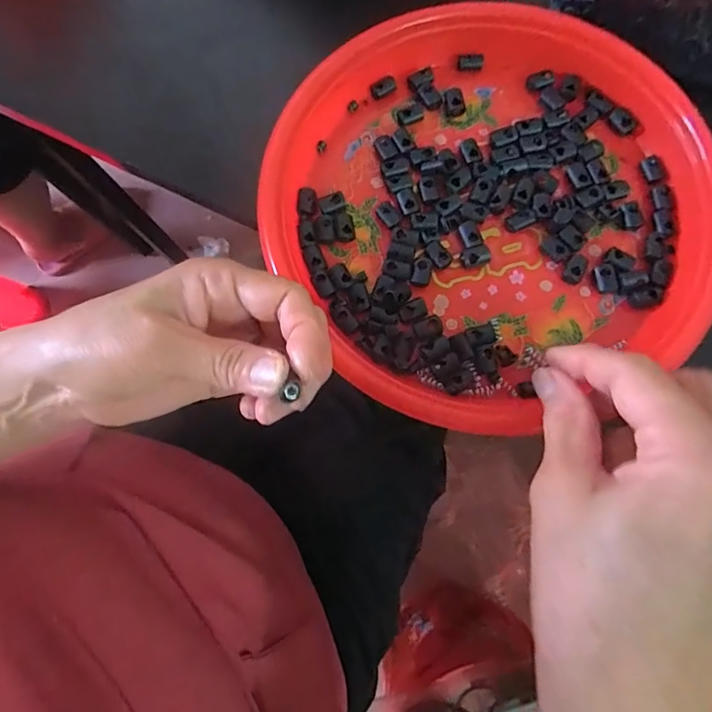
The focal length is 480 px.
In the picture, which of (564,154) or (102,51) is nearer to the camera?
(564,154)

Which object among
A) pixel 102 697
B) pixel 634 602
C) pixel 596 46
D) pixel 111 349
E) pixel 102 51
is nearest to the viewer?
pixel 634 602

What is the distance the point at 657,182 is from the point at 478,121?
0.108 m

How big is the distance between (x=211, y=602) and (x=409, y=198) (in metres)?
0.265

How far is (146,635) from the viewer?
0.262 meters

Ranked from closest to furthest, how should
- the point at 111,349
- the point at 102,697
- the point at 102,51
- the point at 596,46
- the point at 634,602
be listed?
1. the point at 634,602
2. the point at 111,349
3. the point at 102,697
4. the point at 596,46
5. the point at 102,51

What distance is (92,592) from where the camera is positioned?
25.3 cm

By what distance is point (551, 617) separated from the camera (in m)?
0.148

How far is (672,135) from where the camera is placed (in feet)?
0.852

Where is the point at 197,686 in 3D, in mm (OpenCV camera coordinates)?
(-83, 173, 263)

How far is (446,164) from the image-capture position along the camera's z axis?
26.2 centimetres

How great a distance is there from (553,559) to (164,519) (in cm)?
23.8

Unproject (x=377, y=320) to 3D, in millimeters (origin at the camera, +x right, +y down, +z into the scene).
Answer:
(12, -20, 252)

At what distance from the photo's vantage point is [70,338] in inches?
7.64

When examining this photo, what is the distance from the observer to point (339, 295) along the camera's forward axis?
0.840 ft

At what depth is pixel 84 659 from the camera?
0.754ft

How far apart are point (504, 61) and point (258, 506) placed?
0.341 meters

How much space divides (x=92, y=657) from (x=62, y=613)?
0.98 inches

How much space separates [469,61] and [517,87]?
0.033 m

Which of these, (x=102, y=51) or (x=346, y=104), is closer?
(x=346, y=104)

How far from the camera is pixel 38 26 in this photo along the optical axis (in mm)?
506

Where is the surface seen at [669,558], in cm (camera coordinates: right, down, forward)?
(8.6, 5.5, 13.2)

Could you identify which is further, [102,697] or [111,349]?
[102,697]
